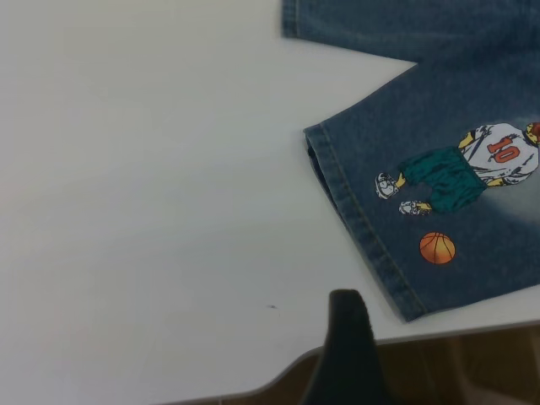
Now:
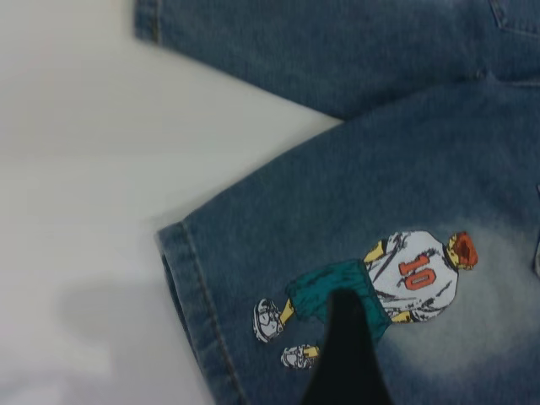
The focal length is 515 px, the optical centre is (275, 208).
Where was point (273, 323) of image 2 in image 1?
[390, 187]
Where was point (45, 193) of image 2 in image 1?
[230, 131]
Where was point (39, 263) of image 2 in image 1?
[230, 169]
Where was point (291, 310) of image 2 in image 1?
[403, 180]
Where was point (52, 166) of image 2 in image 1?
[233, 116]
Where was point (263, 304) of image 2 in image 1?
[382, 175]
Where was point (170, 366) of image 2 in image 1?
[322, 223]
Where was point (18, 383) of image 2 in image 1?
[224, 235]
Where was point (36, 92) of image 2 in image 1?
[219, 79]
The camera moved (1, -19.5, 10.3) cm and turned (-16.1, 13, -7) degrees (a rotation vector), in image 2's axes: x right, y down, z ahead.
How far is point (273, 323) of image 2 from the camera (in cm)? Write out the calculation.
Match in image 1: (390, 187)
Lens distortion: small
With the camera's turn undone = (390, 187) rotated by (16.1, -13, 7) degrees = (284, 46)
Parallax in y = 46 - 323 = -277 px
Pixels from centre = 46 - 208 = -162 px
Depth = (focal length * move down - pixels from centre * move ahead) / parallax = (515 * (-19.5) - (-162) * 10.3) / (-277) = (-10042.5 - (-1668.6)) / (-277) = -8373.9 / (-277) = 30.2 cm
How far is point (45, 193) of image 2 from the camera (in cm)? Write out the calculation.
Match in image 1: (230, 131)
Lens distortion: small
With the camera's turn undone = (230, 131) rotated by (16.1, -13, 7) degrees = (118, -50)
Parallax in y = -50 - 193 = -243 px
Pixels from centre = -50 - 208 = -258 px
Depth = (focal length * move down - pixels from centre * move ahead) / parallax = (515 * (-19.5) - (-258) * 10.3) / (-243) = (-10042.5 - (-2657.4)) / (-243) = -7385.1 / (-243) = 30.4 cm
